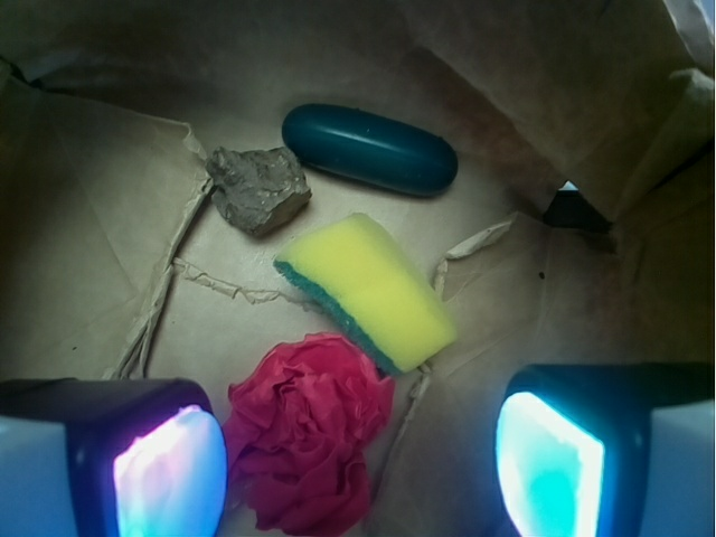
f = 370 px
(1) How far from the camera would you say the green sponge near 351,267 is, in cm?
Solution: 11.9
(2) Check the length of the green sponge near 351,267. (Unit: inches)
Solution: 2.2
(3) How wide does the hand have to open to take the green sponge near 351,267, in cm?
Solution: 3.2
